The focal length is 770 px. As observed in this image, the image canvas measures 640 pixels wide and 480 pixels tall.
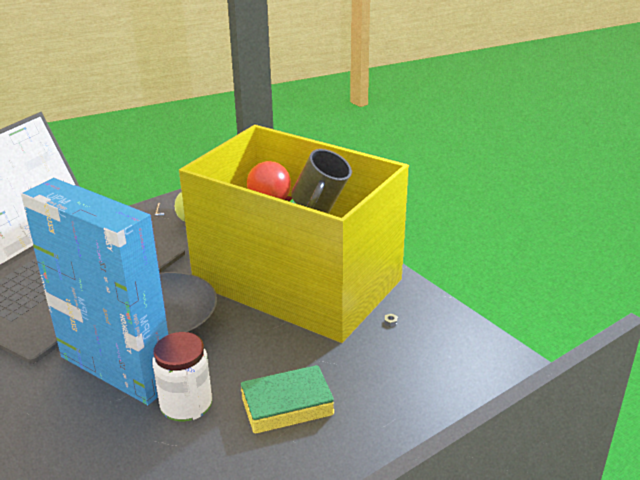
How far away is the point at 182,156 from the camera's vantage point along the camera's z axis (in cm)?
312.9

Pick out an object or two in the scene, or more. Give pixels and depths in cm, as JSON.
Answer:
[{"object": "jar", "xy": [182, 376], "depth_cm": 100.4}, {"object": "box", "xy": [99, 283], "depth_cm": 100.4}]

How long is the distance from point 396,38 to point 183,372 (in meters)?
3.243

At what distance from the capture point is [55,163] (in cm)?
145.1

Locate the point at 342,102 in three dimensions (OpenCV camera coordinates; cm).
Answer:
(10.5, -64.1, 358.9)

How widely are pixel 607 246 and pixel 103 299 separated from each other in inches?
76.84

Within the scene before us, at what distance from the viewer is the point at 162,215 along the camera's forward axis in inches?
59.96

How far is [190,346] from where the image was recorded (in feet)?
3.354

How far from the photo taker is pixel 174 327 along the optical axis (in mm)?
1220

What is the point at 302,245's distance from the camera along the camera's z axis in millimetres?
1137

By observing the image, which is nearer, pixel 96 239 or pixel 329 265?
pixel 96 239

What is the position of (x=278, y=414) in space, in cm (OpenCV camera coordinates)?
(-5.5, 23.2, 102.6)

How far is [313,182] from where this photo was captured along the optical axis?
46.38 inches

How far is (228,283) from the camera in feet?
4.175

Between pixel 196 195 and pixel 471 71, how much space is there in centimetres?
297.4

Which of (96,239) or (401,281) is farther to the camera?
(401,281)

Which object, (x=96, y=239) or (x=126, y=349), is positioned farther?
(x=126, y=349)

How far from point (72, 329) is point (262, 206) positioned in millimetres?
326
